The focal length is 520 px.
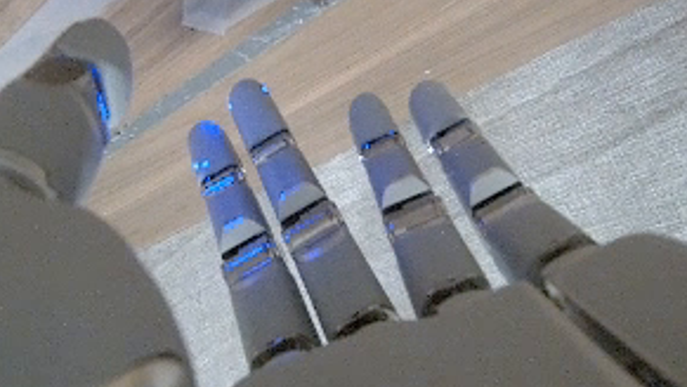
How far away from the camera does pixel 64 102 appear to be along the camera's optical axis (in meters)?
0.09

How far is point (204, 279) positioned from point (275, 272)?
523 mm

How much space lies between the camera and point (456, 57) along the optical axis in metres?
0.37

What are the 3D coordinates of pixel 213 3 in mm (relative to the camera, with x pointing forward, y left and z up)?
(196, 50, 67)

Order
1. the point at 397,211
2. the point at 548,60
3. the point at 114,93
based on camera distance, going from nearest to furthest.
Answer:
1. the point at 114,93
2. the point at 397,211
3. the point at 548,60

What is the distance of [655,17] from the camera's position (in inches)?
15.71

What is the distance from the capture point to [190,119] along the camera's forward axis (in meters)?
0.30

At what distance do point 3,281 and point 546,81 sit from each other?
44.0 cm

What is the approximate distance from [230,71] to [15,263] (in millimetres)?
218

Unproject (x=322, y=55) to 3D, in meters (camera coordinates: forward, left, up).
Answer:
(0.281, 0.013, 0.068)

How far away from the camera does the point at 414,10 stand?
10.68 inches

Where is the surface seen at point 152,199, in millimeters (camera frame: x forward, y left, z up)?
(445, 168, -5)

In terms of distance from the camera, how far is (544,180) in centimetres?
43.4

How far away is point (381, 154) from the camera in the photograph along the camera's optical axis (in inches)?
5.34

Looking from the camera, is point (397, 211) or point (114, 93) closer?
point (114, 93)

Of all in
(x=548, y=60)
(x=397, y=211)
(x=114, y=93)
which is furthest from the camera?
(x=548, y=60)

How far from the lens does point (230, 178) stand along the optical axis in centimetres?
14.2

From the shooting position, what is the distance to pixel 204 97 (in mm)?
281

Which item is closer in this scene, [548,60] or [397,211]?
[397,211]

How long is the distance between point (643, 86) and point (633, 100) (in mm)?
11

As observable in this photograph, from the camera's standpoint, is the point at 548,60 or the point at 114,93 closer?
the point at 114,93

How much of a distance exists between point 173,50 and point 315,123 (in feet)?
0.61

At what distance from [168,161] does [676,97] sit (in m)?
0.36
